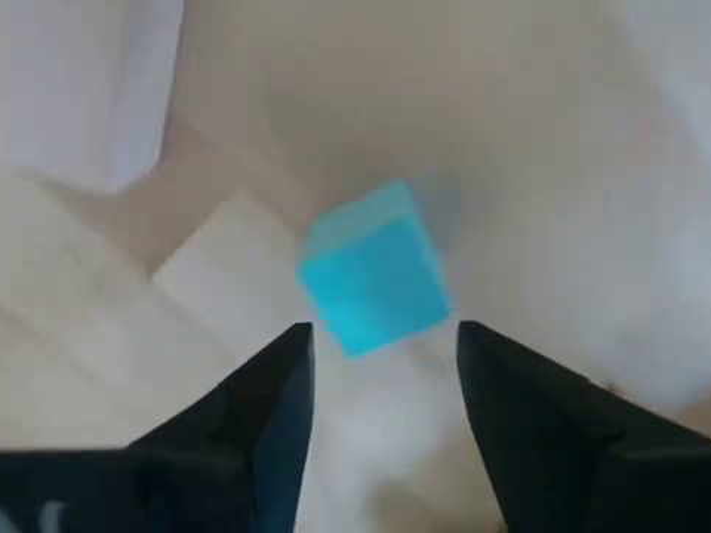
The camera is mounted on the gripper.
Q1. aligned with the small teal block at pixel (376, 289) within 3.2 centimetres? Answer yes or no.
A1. Yes.

